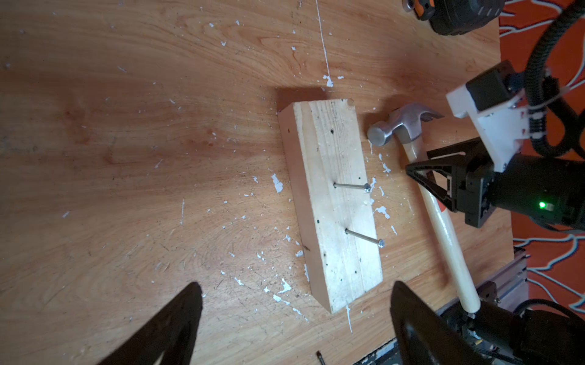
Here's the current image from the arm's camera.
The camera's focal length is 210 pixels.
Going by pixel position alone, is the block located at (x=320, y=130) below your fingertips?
No

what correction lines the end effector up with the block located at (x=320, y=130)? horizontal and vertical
Right 2.4 centimeters, then up 3.4 centimeters

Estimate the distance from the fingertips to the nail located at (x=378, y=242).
Approximately 12.6 centimeters

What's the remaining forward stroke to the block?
Approximately 14.2 centimeters

